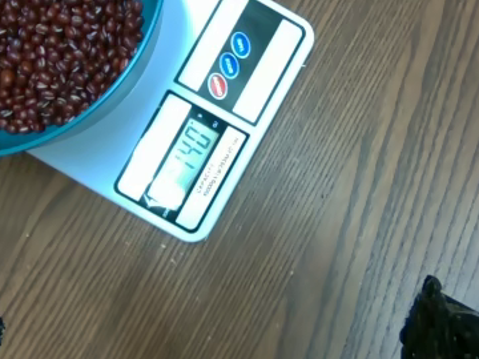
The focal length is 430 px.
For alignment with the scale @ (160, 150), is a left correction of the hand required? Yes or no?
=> yes
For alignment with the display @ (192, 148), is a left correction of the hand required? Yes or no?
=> yes
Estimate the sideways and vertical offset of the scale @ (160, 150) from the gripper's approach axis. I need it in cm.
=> left by 2.9; down by 3.6
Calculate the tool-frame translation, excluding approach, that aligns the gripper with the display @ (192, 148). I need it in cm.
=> left by 1.1; down by 3.4
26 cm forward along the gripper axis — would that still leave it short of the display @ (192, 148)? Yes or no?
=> no
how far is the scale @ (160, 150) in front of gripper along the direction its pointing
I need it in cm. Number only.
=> 15.9
